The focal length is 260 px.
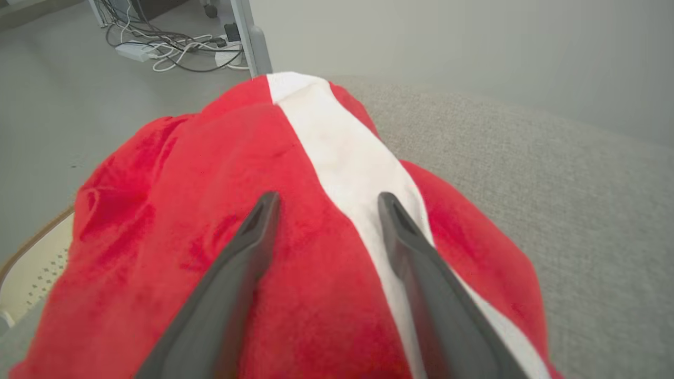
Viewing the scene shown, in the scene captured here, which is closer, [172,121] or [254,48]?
[172,121]

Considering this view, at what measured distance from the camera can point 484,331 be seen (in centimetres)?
5.6

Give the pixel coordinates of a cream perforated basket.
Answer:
(26, 263)

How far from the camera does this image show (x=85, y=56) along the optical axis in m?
1.174

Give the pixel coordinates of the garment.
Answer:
(210, 173)

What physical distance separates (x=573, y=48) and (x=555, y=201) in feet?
1.242

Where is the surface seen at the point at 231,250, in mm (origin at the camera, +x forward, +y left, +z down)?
(75, 31, 20)

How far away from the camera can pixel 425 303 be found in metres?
0.064

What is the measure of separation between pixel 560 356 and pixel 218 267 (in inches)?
4.67

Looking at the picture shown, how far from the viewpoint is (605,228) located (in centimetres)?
11.7

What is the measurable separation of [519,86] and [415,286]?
491 millimetres

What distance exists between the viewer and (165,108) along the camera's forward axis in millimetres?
869

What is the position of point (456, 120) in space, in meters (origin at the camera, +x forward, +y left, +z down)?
(0.183, -0.087, -0.046)

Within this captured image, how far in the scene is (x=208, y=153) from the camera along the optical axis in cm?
12.5

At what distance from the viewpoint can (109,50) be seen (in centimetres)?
117.9

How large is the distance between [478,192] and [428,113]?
8.2cm

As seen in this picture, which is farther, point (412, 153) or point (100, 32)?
point (100, 32)

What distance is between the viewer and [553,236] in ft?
0.379

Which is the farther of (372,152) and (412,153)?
(412,153)
